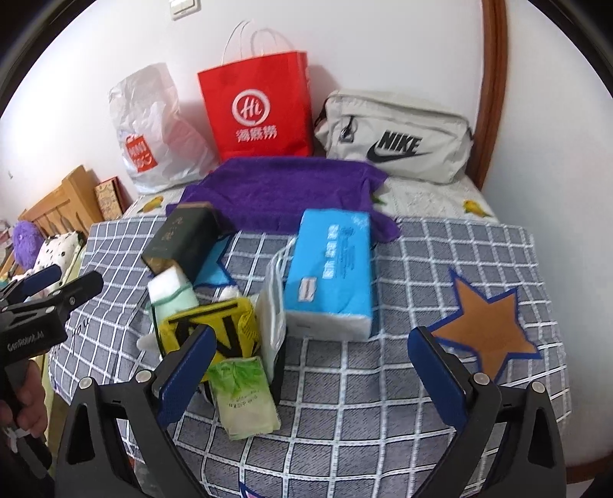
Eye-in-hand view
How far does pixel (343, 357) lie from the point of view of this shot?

The image puts pixel (343, 357) at a depth of 233mm.

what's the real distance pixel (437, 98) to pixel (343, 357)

The real-world distance between pixel (437, 98) and pixel (343, 357) is approximately 658mm.

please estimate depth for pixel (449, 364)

Measured from the camera, pixel (449, 364) is 72mm away.

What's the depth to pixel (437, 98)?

Pixel (437, 98) lies at roughly 455mm from the camera.

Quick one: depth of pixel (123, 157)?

The camera is separated from pixel (123, 157) by 430mm.

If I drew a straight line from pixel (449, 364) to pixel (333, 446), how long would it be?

The straight-line distance between pixel (449, 364) and pixel (333, 446) is 163mm.

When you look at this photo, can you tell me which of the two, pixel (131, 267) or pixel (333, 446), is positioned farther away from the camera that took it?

Given pixel (131, 267) and pixel (333, 446), the farther one from the lens is pixel (131, 267).

